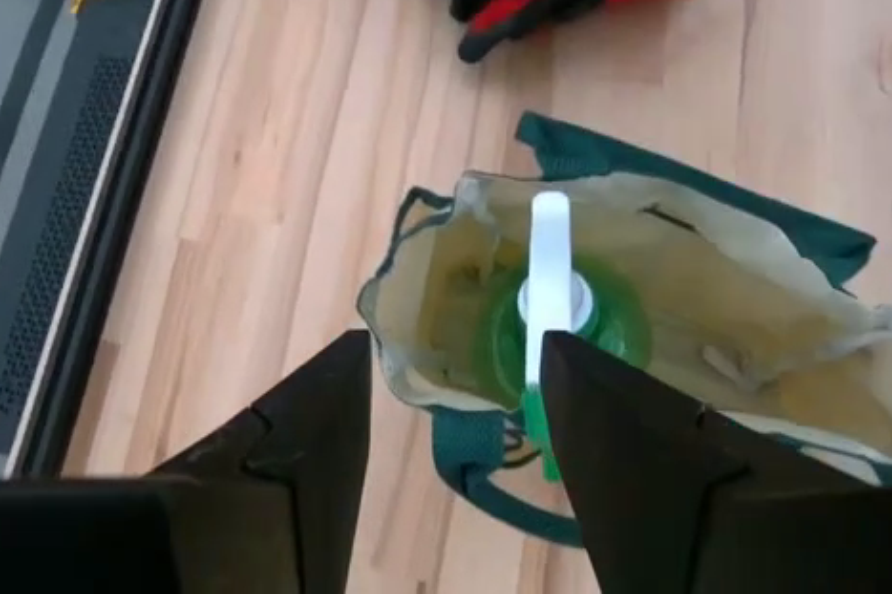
Does the bag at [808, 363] lie left or right of the jaws?
right
How far should the end effector advance along its axis to be level with the bag?
11.6 cm
In the wrist-mounted camera's frame, is an up or a down shift needed to point at the bag?
down
